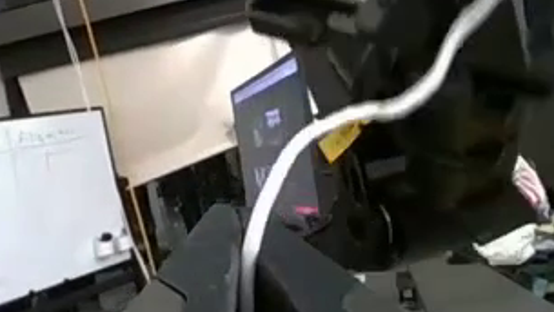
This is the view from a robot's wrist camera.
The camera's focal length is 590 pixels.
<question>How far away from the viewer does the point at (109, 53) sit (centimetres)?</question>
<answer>338.9 centimetres</answer>
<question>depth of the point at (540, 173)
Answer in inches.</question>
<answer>133.9 inches</answer>
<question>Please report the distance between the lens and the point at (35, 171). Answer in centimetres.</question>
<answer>287.8 centimetres</answer>
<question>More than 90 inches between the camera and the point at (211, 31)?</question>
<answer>Yes</answer>
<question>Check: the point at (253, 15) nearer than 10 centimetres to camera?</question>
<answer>No</answer>
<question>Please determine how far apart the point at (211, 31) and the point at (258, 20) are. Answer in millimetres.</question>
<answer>3268 millimetres</answer>
